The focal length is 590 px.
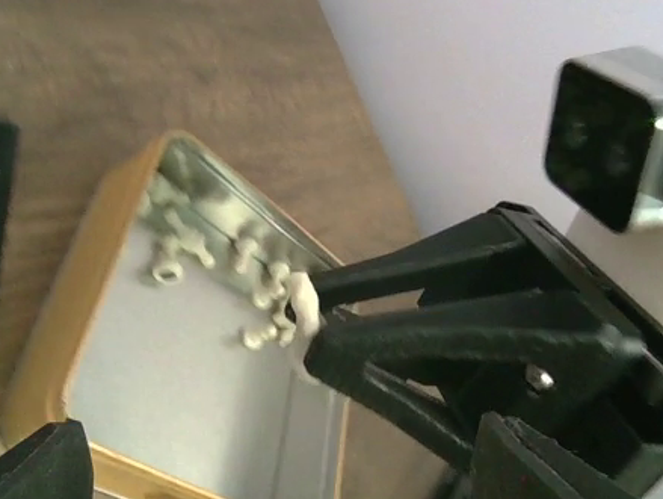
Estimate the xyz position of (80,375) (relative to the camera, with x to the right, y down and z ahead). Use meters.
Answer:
(-0.129, 0.065, 0.294)

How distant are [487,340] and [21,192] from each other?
9.98 inches

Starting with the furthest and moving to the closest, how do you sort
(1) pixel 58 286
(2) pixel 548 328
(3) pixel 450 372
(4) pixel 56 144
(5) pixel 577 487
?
(4) pixel 56 144 > (1) pixel 58 286 > (3) pixel 450 372 > (2) pixel 548 328 > (5) pixel 577 487

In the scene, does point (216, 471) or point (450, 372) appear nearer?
point (450, 372)

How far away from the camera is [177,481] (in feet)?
0.864

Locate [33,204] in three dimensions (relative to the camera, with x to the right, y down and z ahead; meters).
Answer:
(-0.160, -0.024, 0.304)

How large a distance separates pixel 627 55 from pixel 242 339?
28.8 cm

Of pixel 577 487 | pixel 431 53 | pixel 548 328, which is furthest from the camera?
pixel 431 53

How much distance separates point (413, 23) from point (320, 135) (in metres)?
0.205

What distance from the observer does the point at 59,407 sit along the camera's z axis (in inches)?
9.13

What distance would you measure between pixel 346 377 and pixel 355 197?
1.420 ft

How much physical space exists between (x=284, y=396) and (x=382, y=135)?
1.329 ft

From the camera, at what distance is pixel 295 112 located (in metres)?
0.543

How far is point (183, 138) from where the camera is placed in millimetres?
332

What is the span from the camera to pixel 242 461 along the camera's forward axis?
363 millimetres

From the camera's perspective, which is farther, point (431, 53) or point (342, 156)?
point (431, 53)

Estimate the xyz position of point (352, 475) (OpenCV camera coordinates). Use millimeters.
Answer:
(15, 171, 453)

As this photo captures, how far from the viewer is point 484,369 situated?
0.184 metres

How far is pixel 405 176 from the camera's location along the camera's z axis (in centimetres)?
72.3

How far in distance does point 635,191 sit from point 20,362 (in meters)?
0.265

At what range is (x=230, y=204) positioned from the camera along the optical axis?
38.1cm

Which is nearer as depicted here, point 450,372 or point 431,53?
point 450,372

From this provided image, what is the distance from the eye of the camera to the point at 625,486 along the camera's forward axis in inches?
6.87
